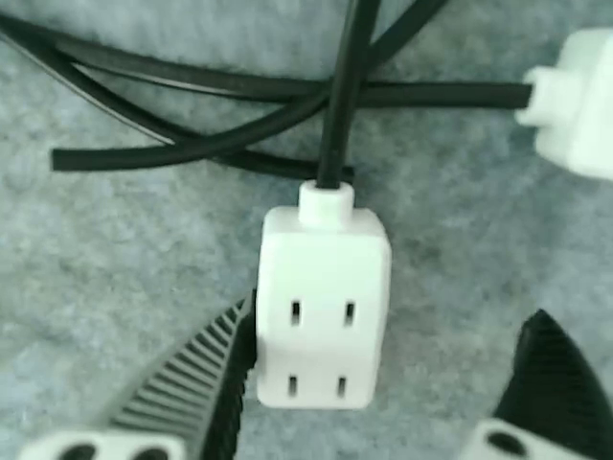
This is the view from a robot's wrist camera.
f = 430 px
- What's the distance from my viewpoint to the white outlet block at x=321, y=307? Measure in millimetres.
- The camera is separated from the white outlet block at x=321, y=307 by 95mm.
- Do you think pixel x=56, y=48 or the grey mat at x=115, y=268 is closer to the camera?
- Weighing pixel x=56, y=48 against the grey mat at x=115, y=268 for camera distance, the nearer is pixel x=56, y=48.
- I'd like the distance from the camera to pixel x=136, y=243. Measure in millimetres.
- Measured from the camera, pixel x=136, y=243 is 112mm away.
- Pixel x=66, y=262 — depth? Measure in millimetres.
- Pixel x=66, y=262 appears at a camera distance of 114mm.
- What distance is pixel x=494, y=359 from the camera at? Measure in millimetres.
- From the lens, pixel x=494, y=359 is about 130mm away.
